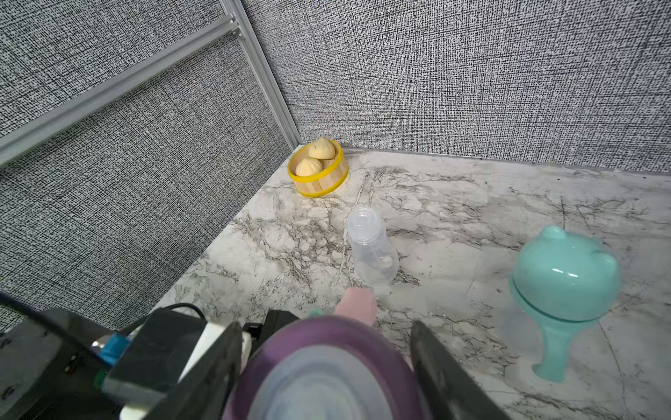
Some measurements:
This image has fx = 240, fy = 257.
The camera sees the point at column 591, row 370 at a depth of 10.8 inches.
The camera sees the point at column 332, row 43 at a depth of 23.4 inches.
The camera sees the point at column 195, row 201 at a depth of 27.1 inches.
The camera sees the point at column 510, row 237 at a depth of 16.1 inches.
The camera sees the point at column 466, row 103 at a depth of 19.7 inches.
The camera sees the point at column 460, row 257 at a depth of 16.3 inches.
